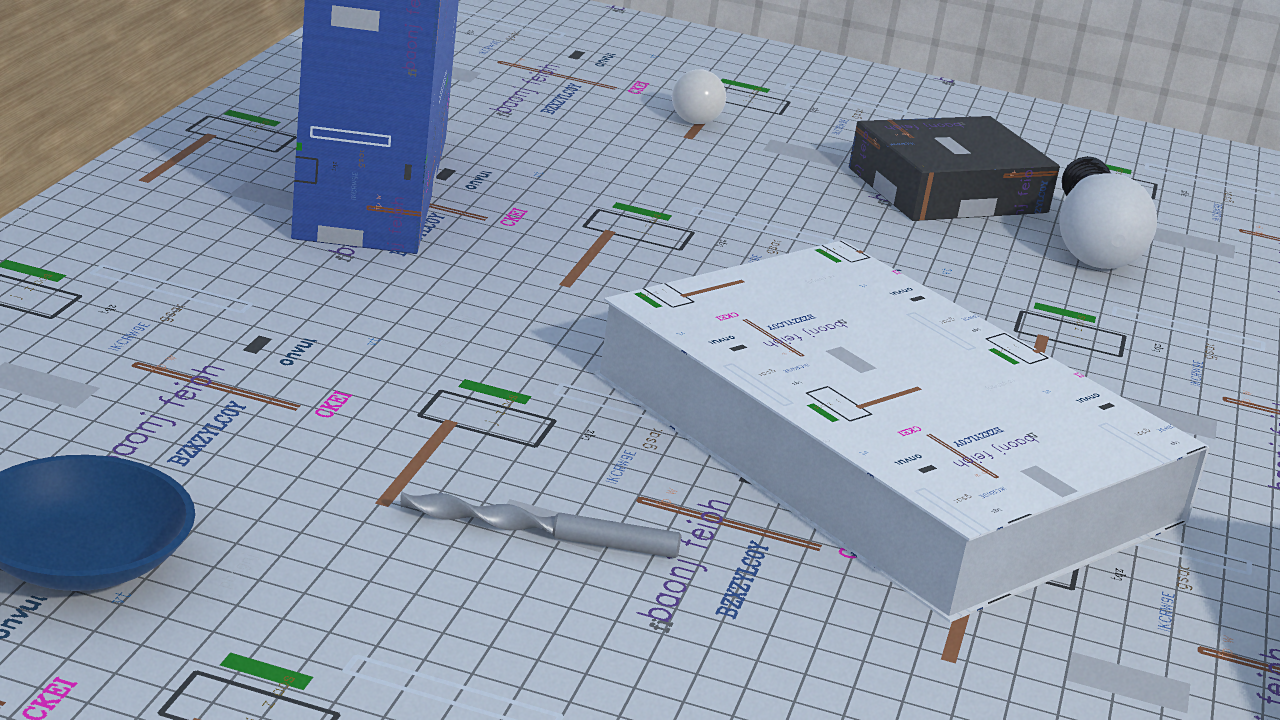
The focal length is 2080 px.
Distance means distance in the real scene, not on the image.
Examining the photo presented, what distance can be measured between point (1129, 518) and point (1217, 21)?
673 millimetres

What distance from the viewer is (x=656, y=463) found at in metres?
0.817

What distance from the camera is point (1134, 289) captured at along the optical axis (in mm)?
1028

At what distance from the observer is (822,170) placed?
1115mm

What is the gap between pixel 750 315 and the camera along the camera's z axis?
863 millimetres

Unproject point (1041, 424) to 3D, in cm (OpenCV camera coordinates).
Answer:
(15.6, 2.5, 81.1)

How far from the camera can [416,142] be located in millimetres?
931

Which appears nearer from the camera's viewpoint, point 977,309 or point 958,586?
point 958,586

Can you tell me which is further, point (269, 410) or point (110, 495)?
point (269, 410)

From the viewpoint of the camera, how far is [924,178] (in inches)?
41.65

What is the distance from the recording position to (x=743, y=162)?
1111 millimetres

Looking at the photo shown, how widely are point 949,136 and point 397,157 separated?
32.3cm

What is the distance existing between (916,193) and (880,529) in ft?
1.106

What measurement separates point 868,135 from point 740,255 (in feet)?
0.456

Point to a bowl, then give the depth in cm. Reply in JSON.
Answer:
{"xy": [89, 521], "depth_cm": 72.3}

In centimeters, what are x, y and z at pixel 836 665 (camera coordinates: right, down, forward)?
(6.7, 10.4, 71.1)

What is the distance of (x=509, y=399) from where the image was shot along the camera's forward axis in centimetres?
84.7

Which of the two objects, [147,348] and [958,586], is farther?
[147,348]
